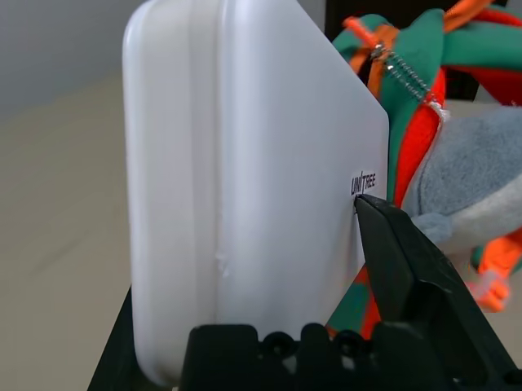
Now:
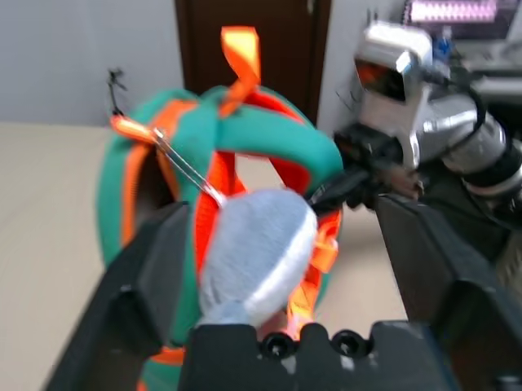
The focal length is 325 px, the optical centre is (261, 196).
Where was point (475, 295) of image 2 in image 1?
on the gripper
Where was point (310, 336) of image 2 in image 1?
on the gripper
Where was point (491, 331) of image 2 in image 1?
on the gripper
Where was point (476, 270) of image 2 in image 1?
on the gripper
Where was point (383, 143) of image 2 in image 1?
out of view
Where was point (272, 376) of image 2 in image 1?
on the gripper
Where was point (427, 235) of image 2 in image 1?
on the gripper
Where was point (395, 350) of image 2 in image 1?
on the gripper
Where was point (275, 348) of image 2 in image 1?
on the gripper
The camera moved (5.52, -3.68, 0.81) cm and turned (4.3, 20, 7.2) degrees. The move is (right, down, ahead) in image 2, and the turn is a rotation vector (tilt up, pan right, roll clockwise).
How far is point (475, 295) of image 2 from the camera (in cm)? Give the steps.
In image 1: it moves with the camera, so can't triangulate
Depth by eye ~ 7.4 cm
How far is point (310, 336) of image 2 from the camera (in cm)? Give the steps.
In image 1: it moves with the camera, so can't triangulate
Depth by eye ~ 6.8 cm
